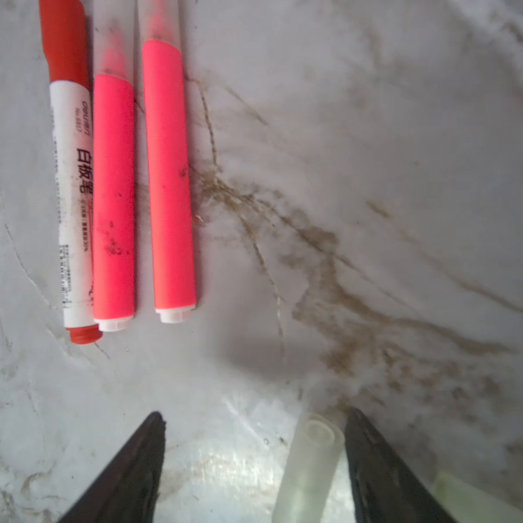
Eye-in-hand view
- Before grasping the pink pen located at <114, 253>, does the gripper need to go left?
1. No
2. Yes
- 2.
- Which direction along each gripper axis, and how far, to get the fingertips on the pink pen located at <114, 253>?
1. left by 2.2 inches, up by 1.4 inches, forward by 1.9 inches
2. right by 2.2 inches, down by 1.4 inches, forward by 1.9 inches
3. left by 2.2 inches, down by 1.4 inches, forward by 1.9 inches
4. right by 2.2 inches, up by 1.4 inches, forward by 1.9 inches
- 1.
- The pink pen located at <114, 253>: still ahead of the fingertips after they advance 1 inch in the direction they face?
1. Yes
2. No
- 1.
